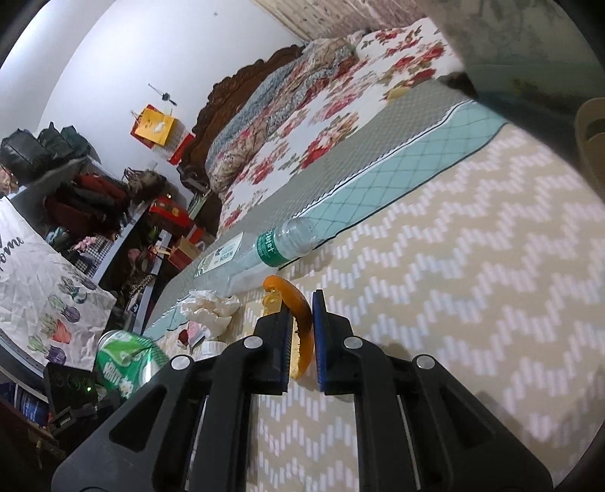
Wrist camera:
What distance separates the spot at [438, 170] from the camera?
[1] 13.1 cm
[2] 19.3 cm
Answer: 2
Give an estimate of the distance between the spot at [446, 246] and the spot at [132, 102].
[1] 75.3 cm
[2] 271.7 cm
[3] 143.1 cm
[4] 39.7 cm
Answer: 2
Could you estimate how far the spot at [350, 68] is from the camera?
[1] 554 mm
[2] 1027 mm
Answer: 2
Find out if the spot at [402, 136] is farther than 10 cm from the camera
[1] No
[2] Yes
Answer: 2
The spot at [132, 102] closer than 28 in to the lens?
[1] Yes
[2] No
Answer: 2
